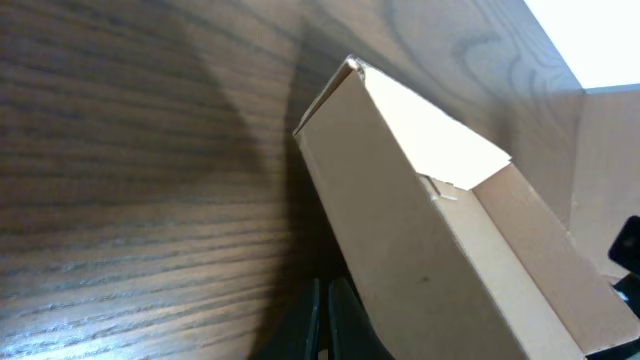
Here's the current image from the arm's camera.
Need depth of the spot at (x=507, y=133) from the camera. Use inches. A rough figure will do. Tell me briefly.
The z-distance from the camera to the spot at (x=507, y=133) is 15 inches.

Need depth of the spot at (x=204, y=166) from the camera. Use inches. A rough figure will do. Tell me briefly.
The z-distance from the camera to the spot at (x=204, y=166) is 5 inches.

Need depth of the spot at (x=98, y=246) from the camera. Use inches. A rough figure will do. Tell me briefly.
The z-distance from the camera to the spot at (x=98, y=246) is 4 inches.

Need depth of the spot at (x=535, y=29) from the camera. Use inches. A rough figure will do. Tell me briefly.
The z-distance from the camera to the spot at (x=535, y=29) is 17 inches.

